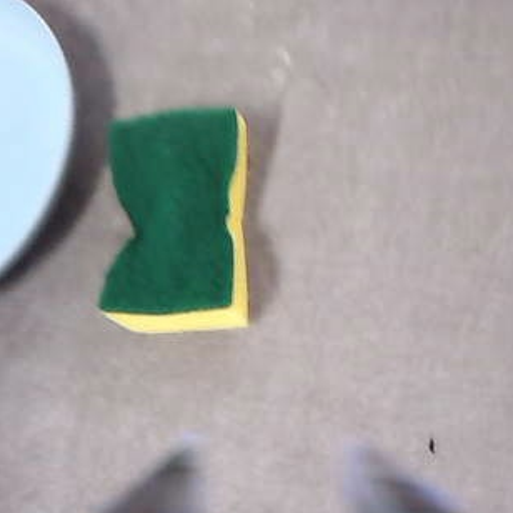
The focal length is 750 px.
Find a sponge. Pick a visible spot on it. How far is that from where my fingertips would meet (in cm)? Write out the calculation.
Where the fingertips would meet: at (275, 460), depth: about 13.4 cm
Sponge: at (180, 160), depth: about 34.4 cm
Ahead = object depth - fingertip depth = 34.4 - 13.4 = 21.0 cm
Right of the fingertips: about -4.4 cm
Down from the fingertips: about -9.7 cm
Distance = sqrt(ahead^2 + right^2 + down^2) = sqrt(21.0^2 + (-4.4)^2 + (-9.7)^2) = 23.5 cm
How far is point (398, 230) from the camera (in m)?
0.344
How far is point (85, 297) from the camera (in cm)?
38.7
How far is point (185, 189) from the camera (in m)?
0.342
